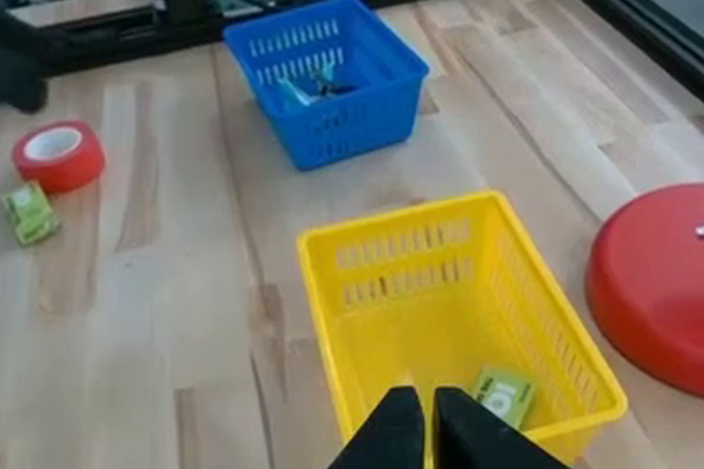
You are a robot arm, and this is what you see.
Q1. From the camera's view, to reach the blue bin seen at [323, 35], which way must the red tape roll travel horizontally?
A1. right

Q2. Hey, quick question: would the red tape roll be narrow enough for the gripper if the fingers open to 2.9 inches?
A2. yes

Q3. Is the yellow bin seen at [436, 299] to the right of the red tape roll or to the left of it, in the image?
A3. right

